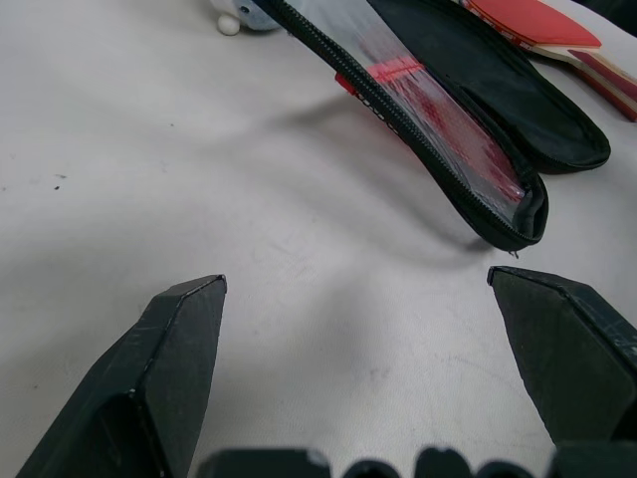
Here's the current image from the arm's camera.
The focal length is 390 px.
<question>whether the surface at (x=346, y=227) is farther from the viewer than the surface at (x=159, y=342)
(yes/no)</question>
<answer>Yes.</answer>
<question>From this vantage point, how far off is the surface at (x=379, y=279)? [centimeters] A rough figure will do. Answer in a sentence.</question>
<answer>It's roughly 16 cm from the lens.</answer>
<question>What's the camera's distance to the surface at (x=179, y=332)? [centimeters] A rough figure will do. Tell me briefly.</question>
<answer>7 cm or so.</answer>
<question>i need the depth for the surface at (x=399, y=324)
[centimeters] A rough figure will do. Tell me briefly.</question>
<answer>Looks like 15 cm.</answer>
<question>Say the depth of the surface at (x=556, y=427). [centimeters] A rough figure will do. Answer in a sentence.</question>
<answer>That's 8 cm.</answer>
